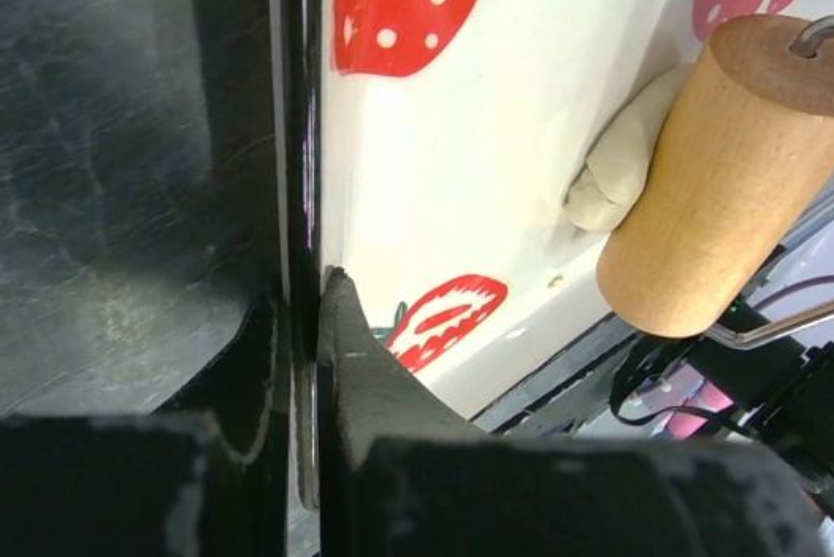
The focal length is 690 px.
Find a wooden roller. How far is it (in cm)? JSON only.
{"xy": [772, 115], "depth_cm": 15.9}
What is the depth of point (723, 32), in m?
0.18
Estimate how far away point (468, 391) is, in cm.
27.6
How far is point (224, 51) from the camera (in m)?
0.10
